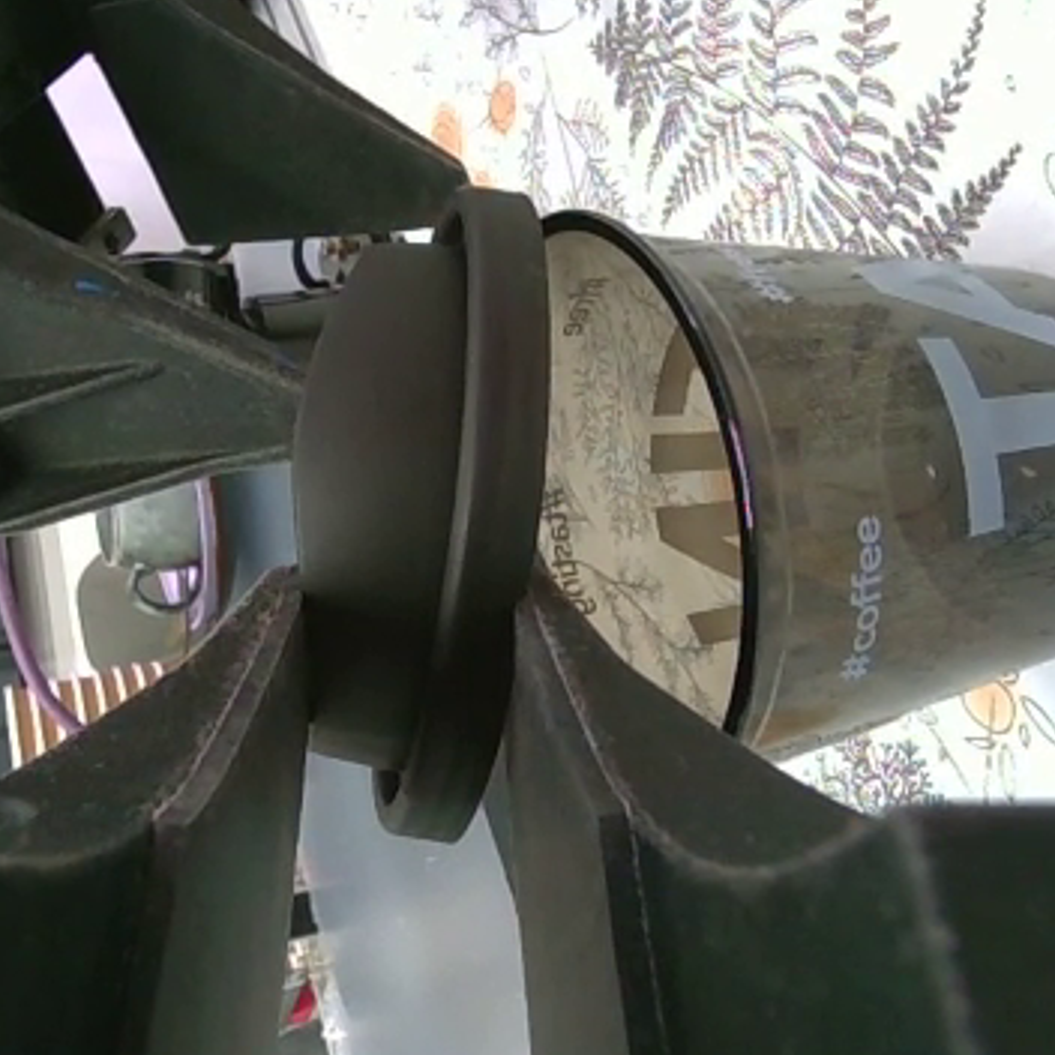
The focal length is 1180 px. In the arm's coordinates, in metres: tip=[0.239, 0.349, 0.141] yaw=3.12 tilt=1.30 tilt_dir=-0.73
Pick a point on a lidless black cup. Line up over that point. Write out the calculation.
Lidless black cup: pixel (855, 490)
Going straight down, the gripper lands at: (740, 548)
Error right in the picture ~ 0.017 m
Error up in the picture ~ 0.011 m
Picture right, in the arm's axes = (cos(yaw), sin(yaw)) = (cos(3.12), sin(3.12)) = (-1.000, 0.022)
Picture up, in the arm's axes = (-sin(yaw), cos(yaw)) = (-0.022, -1.000)
Move = error right * picture right + error up * picture up = 0.017 * (-1.000, 0.022) + 0.011 * (-0.022, -1.000) = (-0.017, -0.011) m
Target = tip + move = (0.239, 0.349) + (-0.017, -0.011) = (0.222, 0.338) m
Distance to move = sqrt((-0.017)**2 + (-0.011)**2) = 0.02025 m
Lined up already (within 0.02 m)? 0.02025 >= 0.02, so no
